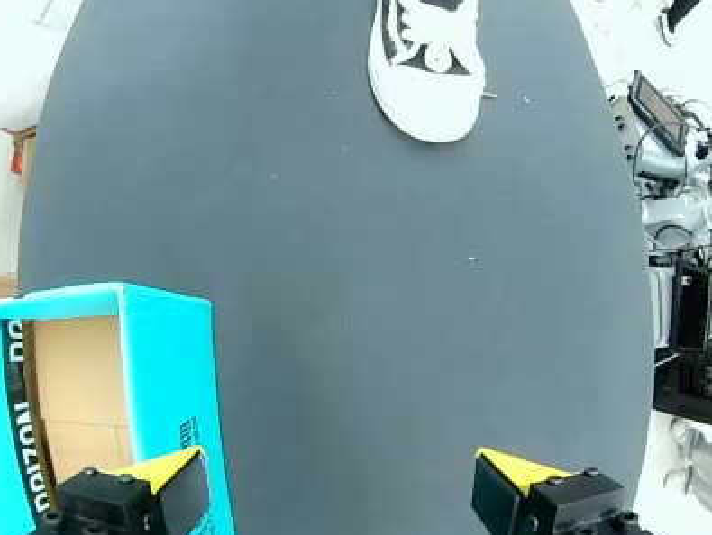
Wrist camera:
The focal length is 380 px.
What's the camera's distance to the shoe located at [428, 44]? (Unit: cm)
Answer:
~28.0 centimeters
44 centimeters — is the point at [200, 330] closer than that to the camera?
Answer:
Yep
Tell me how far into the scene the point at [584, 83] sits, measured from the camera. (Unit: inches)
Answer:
~14.4 inches
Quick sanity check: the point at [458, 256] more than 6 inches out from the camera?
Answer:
Yep
